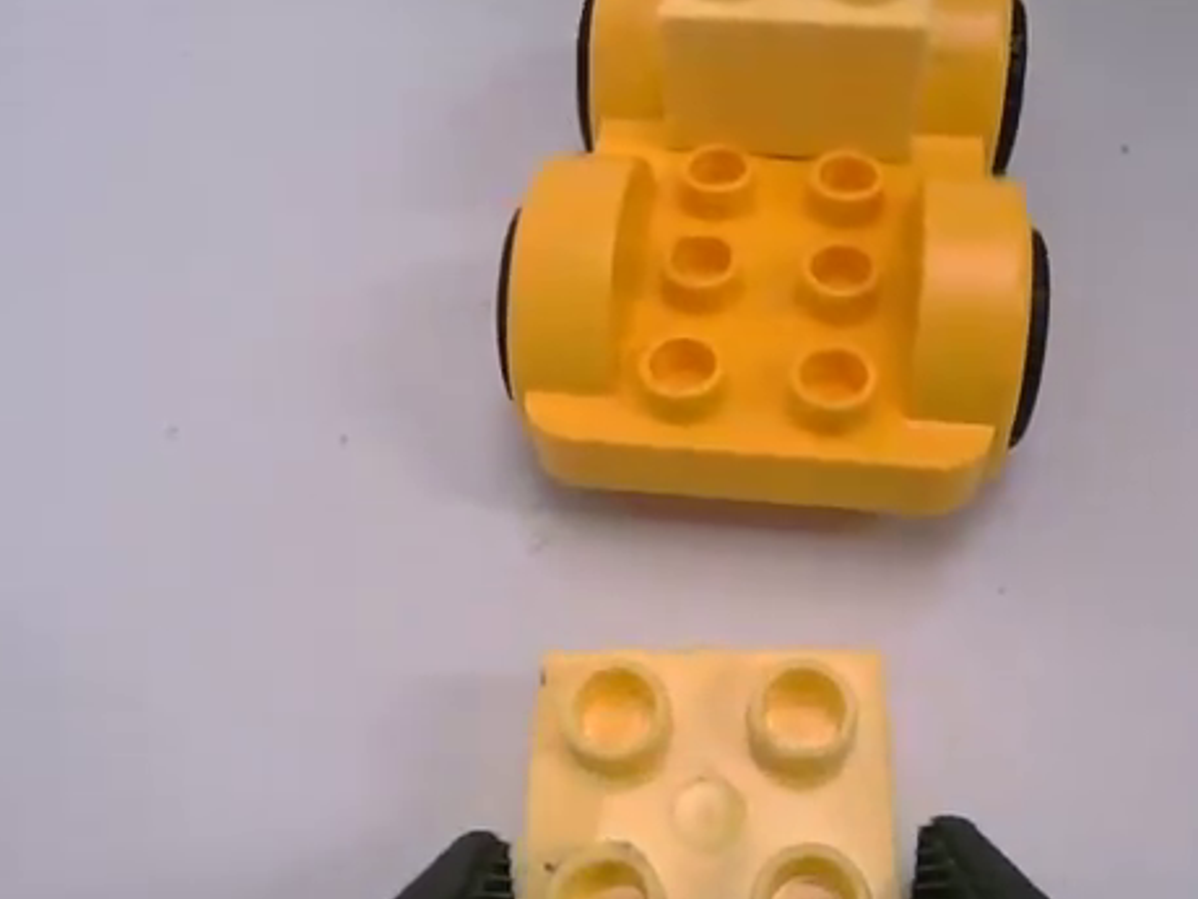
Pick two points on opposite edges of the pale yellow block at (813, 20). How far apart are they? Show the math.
Real span ≈ 3.1 cm
Opposite edges: (661, 20), (929, 20)
Span in the image = 929 − 661 = 268 px
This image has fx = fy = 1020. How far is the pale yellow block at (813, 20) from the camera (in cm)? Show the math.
Depth = focal length × real span / span in the image = 1020 × 3.1 / 268 = 11.8 cm
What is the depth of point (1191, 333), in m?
0.142
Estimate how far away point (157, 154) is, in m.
0.168
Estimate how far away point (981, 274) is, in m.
0.104
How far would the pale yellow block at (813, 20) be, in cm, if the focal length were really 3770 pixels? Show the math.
Depth = focal length × real span / span in the image = 3770 × 3.1 / 268 = 43.6 cm
